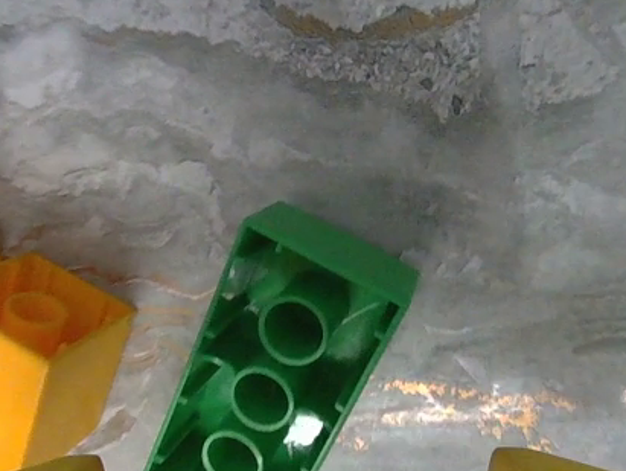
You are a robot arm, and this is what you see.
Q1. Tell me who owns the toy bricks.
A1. The photo can't show who owns them.

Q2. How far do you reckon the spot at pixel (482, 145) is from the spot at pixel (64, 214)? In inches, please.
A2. 3.8 in

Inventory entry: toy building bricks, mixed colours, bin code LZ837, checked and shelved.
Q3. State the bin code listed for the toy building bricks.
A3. LZ837

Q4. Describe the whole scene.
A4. Two plastic toy bricks, one green and one yellow-orange, lie with their hollow sides showing on a mottled grey surface with some orange-brown streaks. Parts of two yellowish shapes, probably the gripper's fingertips, show at the bottom edge.

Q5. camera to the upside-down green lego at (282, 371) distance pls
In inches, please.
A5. 4.3 in

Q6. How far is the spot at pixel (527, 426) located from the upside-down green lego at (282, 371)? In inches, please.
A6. 2.1 in

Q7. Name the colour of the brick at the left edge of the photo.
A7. Yellow-orange

